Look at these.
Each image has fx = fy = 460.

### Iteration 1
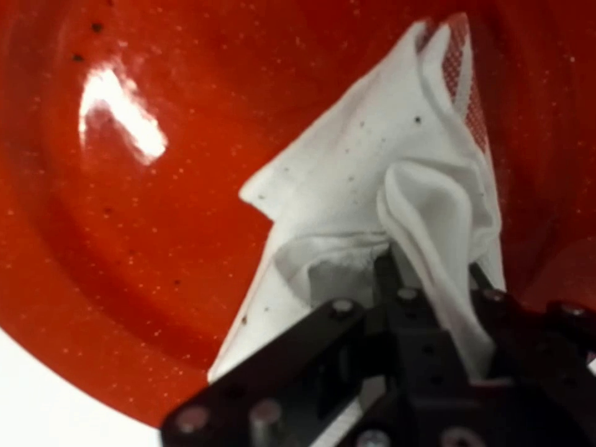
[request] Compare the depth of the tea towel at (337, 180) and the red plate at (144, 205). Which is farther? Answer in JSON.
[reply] {"estimate": "red plate"}
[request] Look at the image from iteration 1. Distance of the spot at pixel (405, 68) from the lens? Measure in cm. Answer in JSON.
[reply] {"estimate_cm": 14.2}

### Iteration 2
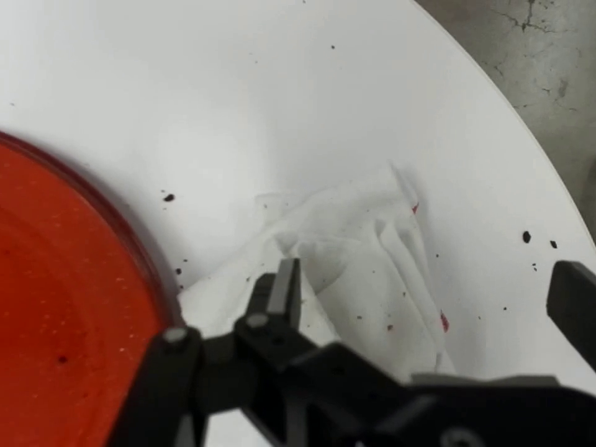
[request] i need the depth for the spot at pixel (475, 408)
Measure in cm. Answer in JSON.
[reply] {"estimate_cm": 8.6}
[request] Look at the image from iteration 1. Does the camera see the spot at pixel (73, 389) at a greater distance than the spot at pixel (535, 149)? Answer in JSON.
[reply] {"estimate": true}
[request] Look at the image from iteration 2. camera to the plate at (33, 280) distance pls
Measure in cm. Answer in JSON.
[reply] {"estimate_cm": 25.9}
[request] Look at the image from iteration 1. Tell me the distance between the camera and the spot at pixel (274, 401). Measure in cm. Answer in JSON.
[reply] {"estimate_cm": 8.8}
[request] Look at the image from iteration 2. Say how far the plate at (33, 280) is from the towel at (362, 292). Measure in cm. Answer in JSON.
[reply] {"estimate_cm": 17.7}
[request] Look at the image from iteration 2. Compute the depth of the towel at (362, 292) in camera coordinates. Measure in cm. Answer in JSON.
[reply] {"estimate_cm": 23.0}
